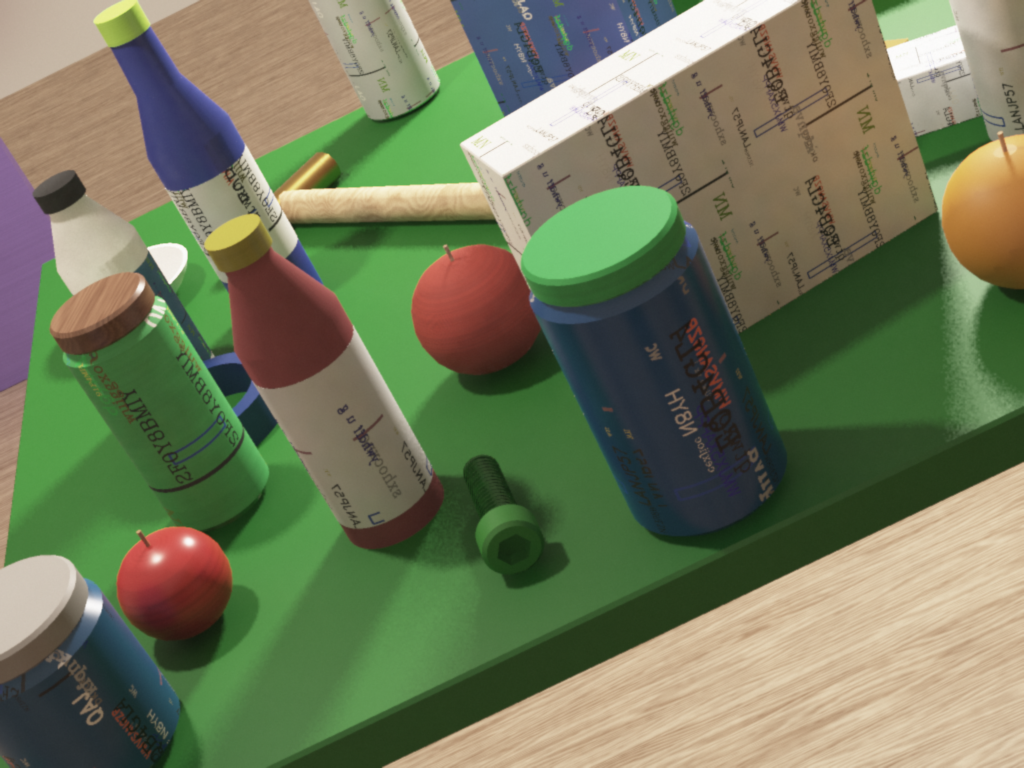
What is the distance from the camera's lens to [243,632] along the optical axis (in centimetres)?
86.2

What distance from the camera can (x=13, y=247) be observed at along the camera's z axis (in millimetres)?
3399

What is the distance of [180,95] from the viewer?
1.060m

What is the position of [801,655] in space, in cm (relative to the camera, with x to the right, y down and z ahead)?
(34.4, 32.2, 197.2)

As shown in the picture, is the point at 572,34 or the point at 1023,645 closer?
the point at 572,34

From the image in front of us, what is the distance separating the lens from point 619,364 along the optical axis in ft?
2.347

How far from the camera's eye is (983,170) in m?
0.794

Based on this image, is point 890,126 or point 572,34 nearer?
point 890,126

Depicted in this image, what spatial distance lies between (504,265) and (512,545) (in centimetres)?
19.5

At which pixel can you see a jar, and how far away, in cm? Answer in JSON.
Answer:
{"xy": [160, 401], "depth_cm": 90.3}

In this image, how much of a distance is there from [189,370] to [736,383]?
327 mm

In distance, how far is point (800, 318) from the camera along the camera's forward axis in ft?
2.902

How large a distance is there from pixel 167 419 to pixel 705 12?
36.2 cm

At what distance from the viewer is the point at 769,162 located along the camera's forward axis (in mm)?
862

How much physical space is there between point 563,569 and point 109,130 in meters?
4.159

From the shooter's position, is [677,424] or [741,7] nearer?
[677,424]

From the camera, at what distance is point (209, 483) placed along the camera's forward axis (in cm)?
93.3

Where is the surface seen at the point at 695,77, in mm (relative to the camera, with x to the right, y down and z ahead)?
(91, -153, 827)

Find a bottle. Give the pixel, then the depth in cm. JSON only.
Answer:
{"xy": [193, 141], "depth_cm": 106.3}
